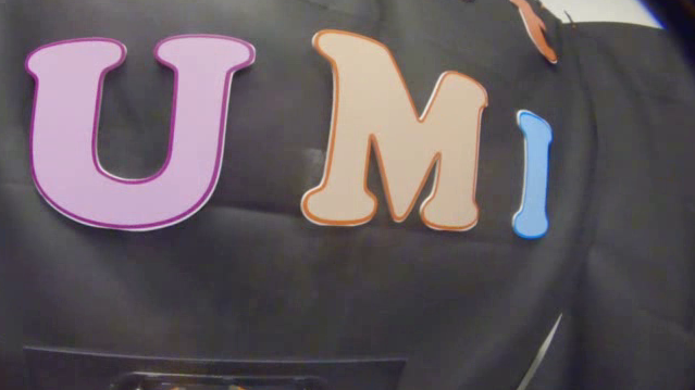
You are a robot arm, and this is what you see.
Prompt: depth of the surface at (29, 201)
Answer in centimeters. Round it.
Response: 33 cm

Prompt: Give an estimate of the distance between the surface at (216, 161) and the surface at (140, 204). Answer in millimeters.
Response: 112 mm

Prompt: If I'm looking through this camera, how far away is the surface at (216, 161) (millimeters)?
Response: 399 mm

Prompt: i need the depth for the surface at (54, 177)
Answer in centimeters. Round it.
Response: 34 cm

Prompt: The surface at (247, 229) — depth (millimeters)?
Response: 427 mm

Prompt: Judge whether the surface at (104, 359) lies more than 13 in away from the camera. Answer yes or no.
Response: No

